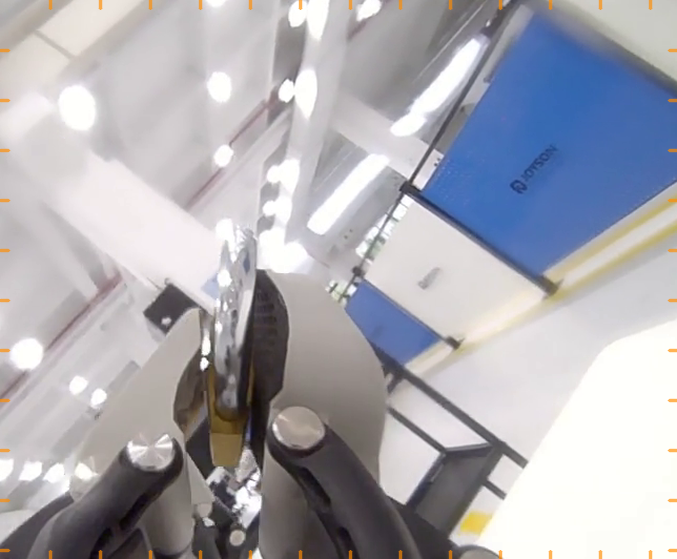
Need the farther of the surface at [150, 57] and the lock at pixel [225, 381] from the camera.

The surface at [150, 57]

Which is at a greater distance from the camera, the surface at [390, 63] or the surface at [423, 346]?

The surface at [390, 63]

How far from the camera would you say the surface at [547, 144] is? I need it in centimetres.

Around 277 cm

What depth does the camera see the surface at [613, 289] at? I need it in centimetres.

Around 268 cm

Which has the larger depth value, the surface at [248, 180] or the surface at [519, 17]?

The surface at [248, 180]

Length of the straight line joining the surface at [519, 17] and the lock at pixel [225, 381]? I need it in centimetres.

Around 264 cm

